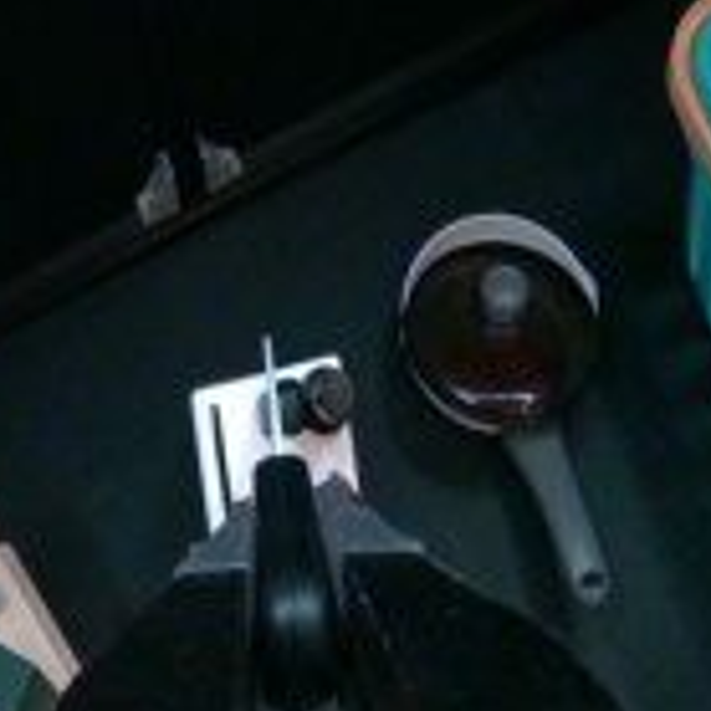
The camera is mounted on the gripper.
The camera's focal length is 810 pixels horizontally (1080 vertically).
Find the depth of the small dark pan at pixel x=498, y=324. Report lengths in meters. 0.480 m
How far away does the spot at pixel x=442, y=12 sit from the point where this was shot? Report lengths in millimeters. 624 mm
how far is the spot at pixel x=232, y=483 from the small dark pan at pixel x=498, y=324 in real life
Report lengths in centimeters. 19.1 cm
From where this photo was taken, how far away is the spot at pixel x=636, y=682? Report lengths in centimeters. 44.1 cm
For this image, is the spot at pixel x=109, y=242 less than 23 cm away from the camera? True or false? false
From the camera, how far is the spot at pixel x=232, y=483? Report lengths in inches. 14.1 in
